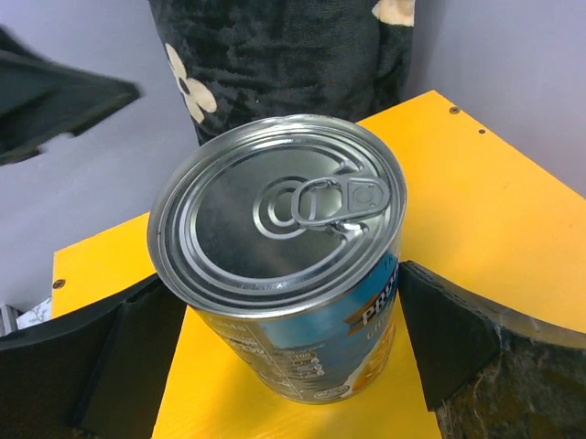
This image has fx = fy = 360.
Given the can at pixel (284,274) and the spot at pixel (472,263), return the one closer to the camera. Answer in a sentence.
Depth-wise, of the can at pixel (284,274) and the spot at pixel (472,263), the nearer is the can at pixel (284,274).
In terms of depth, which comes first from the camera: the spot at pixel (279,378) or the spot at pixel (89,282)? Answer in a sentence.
Checking the spot at pixel (279,378) against the spot at pixel (89,282), the one with less depth is the spot at pixel (279,378).
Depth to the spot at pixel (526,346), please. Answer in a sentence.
Along the camera's viewing axis, the spot at pixel (526,346) is 6.7 centimetres out.
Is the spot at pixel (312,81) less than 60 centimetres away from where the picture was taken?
yes
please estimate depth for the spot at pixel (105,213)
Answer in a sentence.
The distance between the lens and the spot at pixel (105,213) is 72.3 centimetres.
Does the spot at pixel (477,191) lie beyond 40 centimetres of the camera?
no
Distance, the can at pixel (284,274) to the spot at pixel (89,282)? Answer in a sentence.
The can at pixel (284,274) and the spot at pixel (89,282) are 21.3 centimetres apart.
